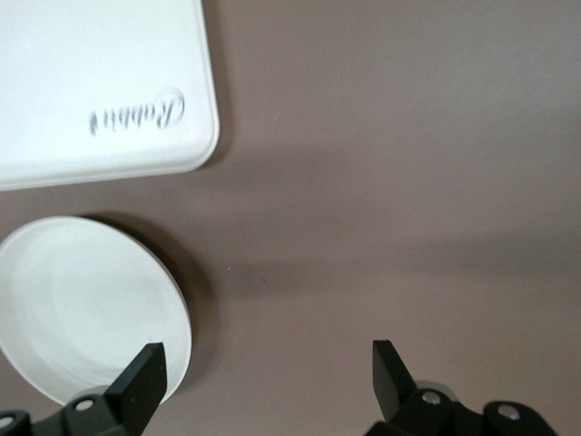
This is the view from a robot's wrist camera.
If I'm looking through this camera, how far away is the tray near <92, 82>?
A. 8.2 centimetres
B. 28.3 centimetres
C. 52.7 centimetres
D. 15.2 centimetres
B
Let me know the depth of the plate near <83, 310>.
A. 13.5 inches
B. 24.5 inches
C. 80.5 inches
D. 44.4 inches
A
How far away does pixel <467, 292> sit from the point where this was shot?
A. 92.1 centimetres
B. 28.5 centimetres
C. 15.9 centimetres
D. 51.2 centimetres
B
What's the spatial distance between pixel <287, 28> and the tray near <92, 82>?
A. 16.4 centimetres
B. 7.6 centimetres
A
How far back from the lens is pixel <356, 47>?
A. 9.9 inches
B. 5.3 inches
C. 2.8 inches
A
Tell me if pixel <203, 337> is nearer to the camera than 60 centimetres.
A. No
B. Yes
B
